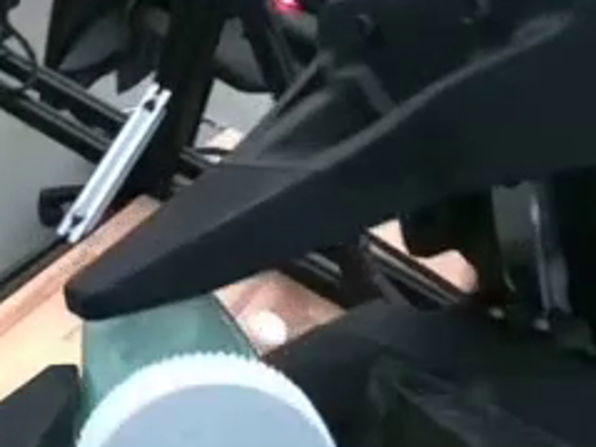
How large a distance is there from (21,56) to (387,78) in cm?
70.3

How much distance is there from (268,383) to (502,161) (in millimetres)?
59

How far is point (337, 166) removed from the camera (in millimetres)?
118

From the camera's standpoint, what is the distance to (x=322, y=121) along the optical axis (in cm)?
14.4

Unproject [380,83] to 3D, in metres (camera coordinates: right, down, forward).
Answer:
(0.013, -0.024, 0.146)

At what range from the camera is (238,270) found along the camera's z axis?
0.383 ft

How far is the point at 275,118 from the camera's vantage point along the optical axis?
0.485ft

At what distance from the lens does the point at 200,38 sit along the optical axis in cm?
67.1

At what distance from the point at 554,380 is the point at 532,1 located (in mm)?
60

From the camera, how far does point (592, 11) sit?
118mm

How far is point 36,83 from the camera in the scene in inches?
30.13

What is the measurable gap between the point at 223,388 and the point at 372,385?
0.121 ft

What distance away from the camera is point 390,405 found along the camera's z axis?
0.098m

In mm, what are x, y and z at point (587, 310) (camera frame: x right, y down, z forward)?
(51, 16, 156)

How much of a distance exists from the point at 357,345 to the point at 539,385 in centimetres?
3.2

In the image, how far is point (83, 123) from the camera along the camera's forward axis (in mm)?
760

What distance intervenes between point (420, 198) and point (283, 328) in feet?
1.837

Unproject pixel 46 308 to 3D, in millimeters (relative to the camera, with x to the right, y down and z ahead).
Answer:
(-192, 64, 592)
